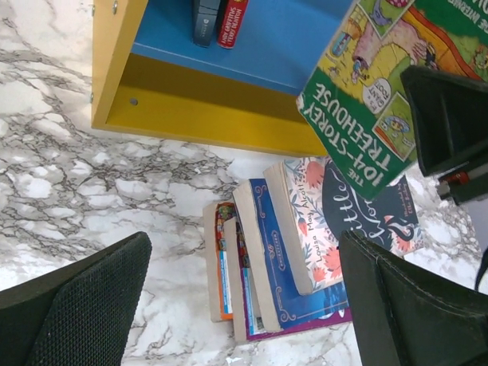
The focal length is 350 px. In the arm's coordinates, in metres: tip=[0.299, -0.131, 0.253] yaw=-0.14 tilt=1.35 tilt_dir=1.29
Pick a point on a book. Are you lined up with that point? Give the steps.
Book: pixel (486, 40)
Spot straight below the gripper: (123, 305)
Error right in the picture ~ 0.114 m
Error up in the picture ~ 0.114 m
Picture right, in the arm's axes = (cos(yaw), sin(yaw)) = (cos(-0.14), sin(-0.14)) = (0.990, -0.140)
Picture up, in the arm's axes = (-sin(yaw), cos(yaw)) = (0.140, 0.990)
Move = error right * picture right + error up * picture up = 0.114 * (0.990, -0.140) + 0.114 * (0.140, 0.990) = (0.129, 0.097) m
Target = tip + move = (0.299, -0.131) + (0.129, 0.097) = (0.428, -0.034) m
Length of the move = sqrt(0.129**2 + 0.097**2) = 0.161 m
Lined up (within 0.02 m)? 0.161 >= 0.02, so no
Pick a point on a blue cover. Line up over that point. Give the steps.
Blue cover: pixel (301, 308)
Spot straight below the gripper: (123, 305)
Error right in the picture ~ 0.144 m
Error up in the picture ~ -0.006 m
Picture right, in the arm's axes = (cos(yaw), sin(yaw)) = (cos(-0.14), sin(-0.14)) = (0.990, -0.140)
Picture up, in the arm's axes = (-sin(yaw), cos(yaw)) = (0.140, 0.990)
Move = error right * picture right + error up * picture up = 0.144 * (0.990, -0.140) + (-0.006) * (0.140, 0.990) = (0.142, -0.026) m
Target = tip + move = (0.299, -0.131) + (0.142, -0.026) = (0.441, -0.157) m
Length of the move = sqrt(0.142**2 + (-0.026)**2) = 0.144 m
Lined up to begin with (within 0.02 m)? 0.144 >= 0.02, so no
